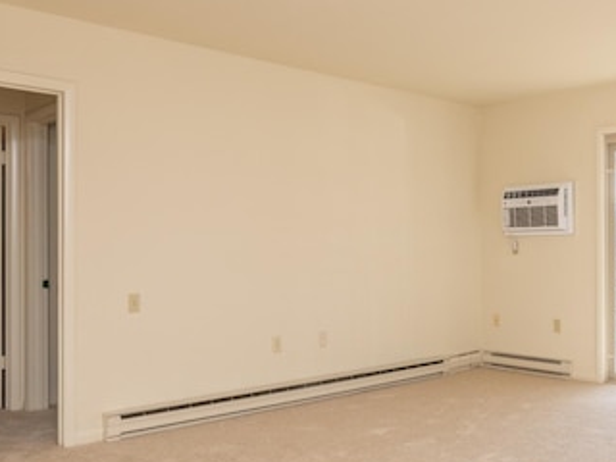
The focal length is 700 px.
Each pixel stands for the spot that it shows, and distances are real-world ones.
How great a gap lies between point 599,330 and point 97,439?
11.9 feet

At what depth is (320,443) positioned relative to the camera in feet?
12.5

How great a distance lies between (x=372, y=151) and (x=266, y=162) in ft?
3.30

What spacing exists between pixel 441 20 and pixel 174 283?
219cm

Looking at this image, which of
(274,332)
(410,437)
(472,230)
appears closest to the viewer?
(410,437)

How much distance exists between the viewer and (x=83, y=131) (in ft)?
13.4

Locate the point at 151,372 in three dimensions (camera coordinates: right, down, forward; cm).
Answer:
(-91, 83, 426)

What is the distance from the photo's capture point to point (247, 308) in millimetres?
4680

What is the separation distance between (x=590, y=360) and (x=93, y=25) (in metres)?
4.18

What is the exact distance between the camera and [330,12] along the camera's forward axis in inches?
149

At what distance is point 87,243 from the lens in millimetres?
4069

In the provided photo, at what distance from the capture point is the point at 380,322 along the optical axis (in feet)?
17.8

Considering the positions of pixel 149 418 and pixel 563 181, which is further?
pixel 563 181

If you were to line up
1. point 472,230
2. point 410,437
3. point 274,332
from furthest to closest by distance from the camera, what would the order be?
1. point 472,230
2. point 274,332
3. point 410,437

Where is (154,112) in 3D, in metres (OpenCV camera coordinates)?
(-0.88, -0.69, 4.32)

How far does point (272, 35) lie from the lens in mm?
4212

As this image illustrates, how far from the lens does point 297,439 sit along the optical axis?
3914mm

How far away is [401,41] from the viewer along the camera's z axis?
13.9 ft

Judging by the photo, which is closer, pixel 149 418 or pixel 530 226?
pixel 149 418

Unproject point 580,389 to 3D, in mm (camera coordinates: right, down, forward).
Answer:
(2023, 1180, 4994)

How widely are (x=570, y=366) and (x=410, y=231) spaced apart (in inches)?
66.2

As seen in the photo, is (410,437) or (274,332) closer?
(410,437)

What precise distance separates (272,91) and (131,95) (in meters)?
0.98
